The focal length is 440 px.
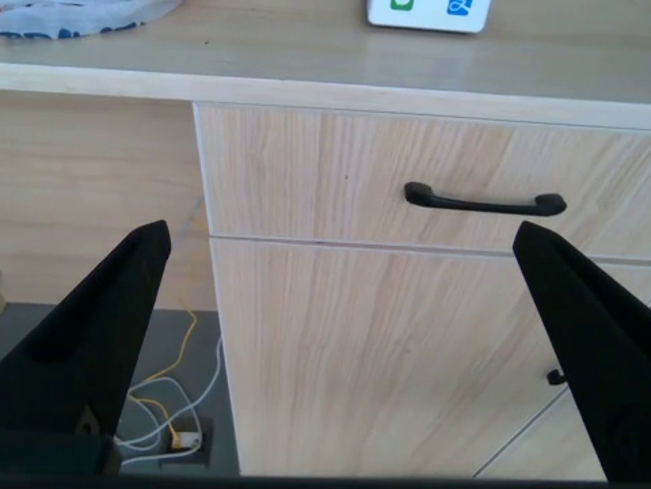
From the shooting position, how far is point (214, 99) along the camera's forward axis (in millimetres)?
279

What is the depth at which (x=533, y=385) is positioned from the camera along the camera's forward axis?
1.913ft

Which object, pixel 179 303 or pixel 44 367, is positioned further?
pixel 179 303

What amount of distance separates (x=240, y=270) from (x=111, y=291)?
0.30m

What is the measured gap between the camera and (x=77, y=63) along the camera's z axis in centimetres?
27.9

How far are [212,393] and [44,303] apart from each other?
23.23 inches

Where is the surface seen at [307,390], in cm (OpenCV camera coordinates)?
(-2.3, 19.1, 58.1)

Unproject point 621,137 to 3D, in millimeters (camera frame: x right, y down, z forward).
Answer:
(194, -70, 301)

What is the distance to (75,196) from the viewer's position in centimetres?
100.1

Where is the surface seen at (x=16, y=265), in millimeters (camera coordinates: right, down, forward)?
(-823, 56, 1176)

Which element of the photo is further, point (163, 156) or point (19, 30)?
point (163, 156)

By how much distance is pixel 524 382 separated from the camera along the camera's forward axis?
1.890 feet

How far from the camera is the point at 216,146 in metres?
0.30

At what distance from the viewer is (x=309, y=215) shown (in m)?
0.35

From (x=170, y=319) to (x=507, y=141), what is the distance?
1.15 meters

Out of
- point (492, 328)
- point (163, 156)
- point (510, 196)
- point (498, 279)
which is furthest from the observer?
point (163, 156)

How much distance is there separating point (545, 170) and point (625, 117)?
0.06 metres

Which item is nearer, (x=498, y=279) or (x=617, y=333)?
(x=617, y=333)

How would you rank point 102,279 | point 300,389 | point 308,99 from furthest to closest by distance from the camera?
point 300,389 → point 308,99 → point 102,279

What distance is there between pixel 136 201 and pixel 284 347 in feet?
2.21

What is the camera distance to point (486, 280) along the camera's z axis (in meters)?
0.41

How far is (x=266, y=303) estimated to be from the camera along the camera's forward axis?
0.43 meters

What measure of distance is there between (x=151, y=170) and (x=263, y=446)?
0.60 meters
